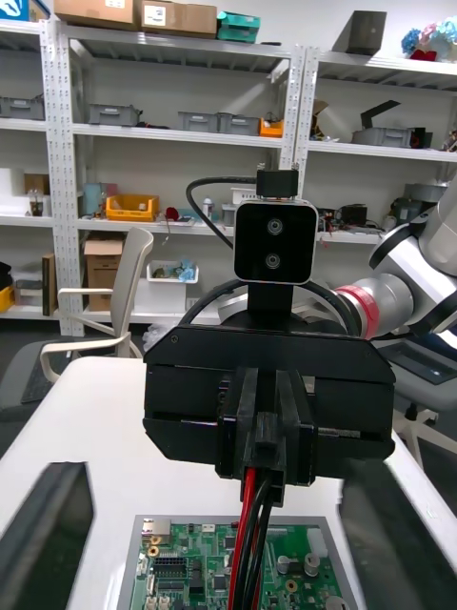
Input: Depth reading at the spot at pixel (89, 152), in m? Format: JSON
Output: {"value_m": 2.49}
Input: Depth reading at the spot at pixel (205, 30), in m? Format: JSON
Output: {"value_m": 1.98}
Input: Depth reading at the spot at pixel (212, 262), in m? Format: JSON
Output: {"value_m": 2.82}
Input: Depth reading at the spot at pixel (104, 71), in m? Format: JSON
Output: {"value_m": 2.42}
Input: Depth reading at the spot at pixel (162, 21), in m? Format: JSON
Output: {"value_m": 1.96}
Input: Depth reading at the spot at pixel (37, 292), in m? Format: JSON
Output: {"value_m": 2.52}
Input: What's the length of the vector from the spot at pixel (37, 292) to the spot at pixel (212, 262), in m? Format: JSON
Output: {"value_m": 1.24}
